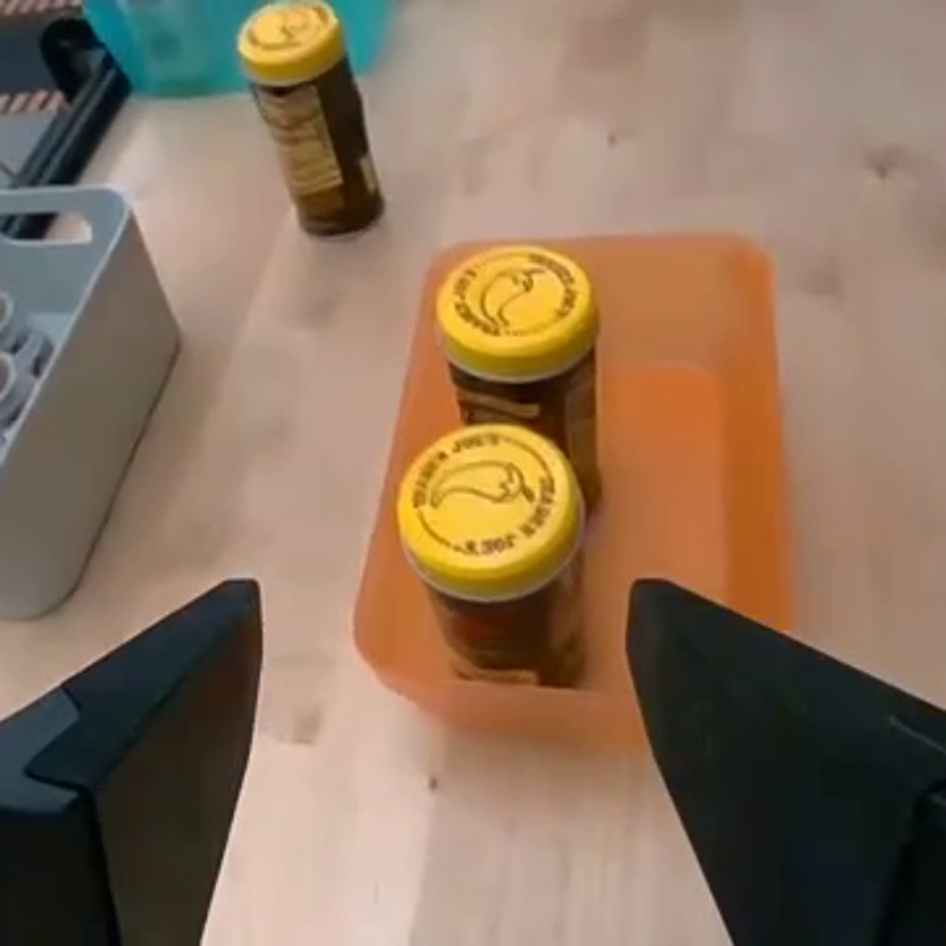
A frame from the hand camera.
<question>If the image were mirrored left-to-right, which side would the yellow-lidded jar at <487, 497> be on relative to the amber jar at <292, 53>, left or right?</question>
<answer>left</answer>
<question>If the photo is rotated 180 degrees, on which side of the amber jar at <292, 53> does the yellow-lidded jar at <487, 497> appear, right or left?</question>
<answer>left</answer>
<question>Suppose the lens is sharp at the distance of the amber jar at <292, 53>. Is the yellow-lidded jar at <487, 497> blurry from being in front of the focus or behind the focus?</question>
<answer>in front of the focus</answer>
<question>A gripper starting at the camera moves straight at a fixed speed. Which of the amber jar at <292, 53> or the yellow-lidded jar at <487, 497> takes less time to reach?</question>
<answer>the yellow-lidded jar</answer>
